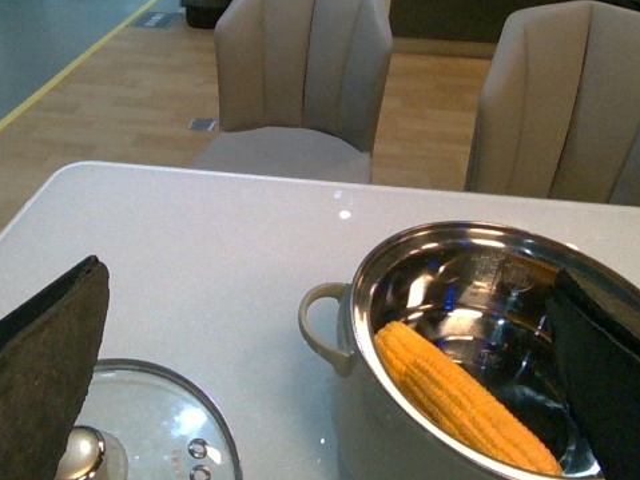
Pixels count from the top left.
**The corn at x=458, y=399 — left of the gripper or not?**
No.

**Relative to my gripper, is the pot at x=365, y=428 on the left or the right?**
Right.

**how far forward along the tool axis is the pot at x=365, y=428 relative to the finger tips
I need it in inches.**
5.9 in.

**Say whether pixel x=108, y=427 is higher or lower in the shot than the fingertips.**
Lower.

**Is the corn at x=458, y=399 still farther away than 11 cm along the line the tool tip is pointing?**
Yes.

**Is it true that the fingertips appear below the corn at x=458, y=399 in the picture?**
No.

